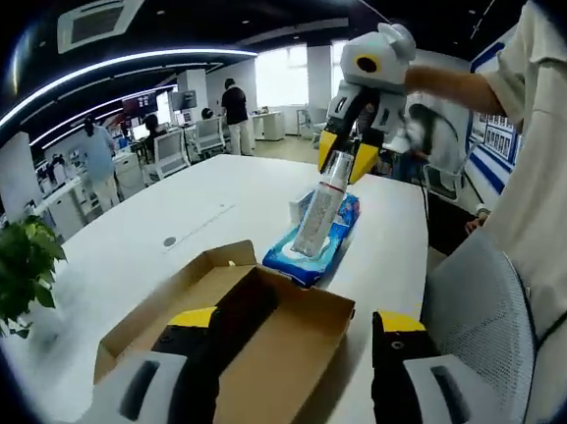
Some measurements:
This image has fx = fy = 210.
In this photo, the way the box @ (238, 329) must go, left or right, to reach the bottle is right.
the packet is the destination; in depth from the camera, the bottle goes farther
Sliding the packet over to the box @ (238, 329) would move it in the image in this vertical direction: down.
